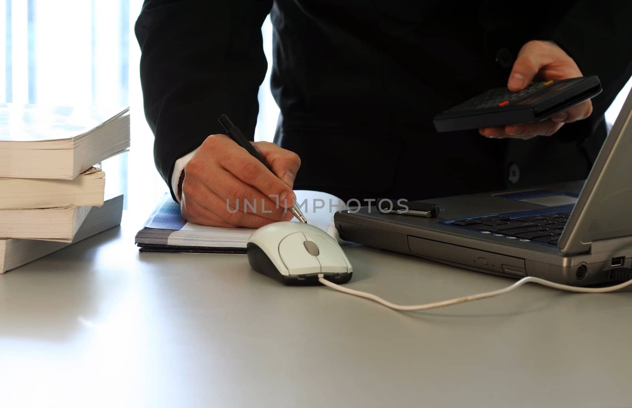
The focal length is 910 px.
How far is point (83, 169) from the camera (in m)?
0.824
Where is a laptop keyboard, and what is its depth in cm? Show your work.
Position in the image: (521, 226)
Edges: (450, 223), (564, 226)
Size in the image = sqrt((564 - 450)**2 + (226 - 223)**2) = 114 px
True size ~ 10.5 cm
Depth = focal length * true size / size in the image = 910 * 10.5 / 114 = 83.8 cm
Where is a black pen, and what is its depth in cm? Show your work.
Position in the image: (253, 153)
Edges: (222, 115), (306, 222)
Size in the image = sqrt((306 - 222)**2 + (222 - 115)**2) = 136 px
True size ~ 14.1 cm
Depth = focal length * true size / size in the image = 910 * 14.1 / 136 = 94.3 cm
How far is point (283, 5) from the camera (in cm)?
122.7
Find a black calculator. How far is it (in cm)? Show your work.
Position in the image: (518, 104)
Edges: (434, 123), (600, 86)
Size in the image = sqrt((600 - 434)**2 + (123 - 86)**2) = 170 px
True size ~ 18.8 cm
Depth = focal length * true size / size in the image = 910 * 18.8 / 170 = 100.6 cm
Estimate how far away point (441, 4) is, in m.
1.171
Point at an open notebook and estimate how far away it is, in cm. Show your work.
Position in the image: (219, 237)
Edges: (135, 239), (344, 207)
Size in the image = sqrt((344 - 135)**2 + (239 - 207)**2) = 211 px
True size ~ 20.8 cm
Depth = focal length * true size / size in the image = 910 * 20.8 / 211 = 89.7 cm
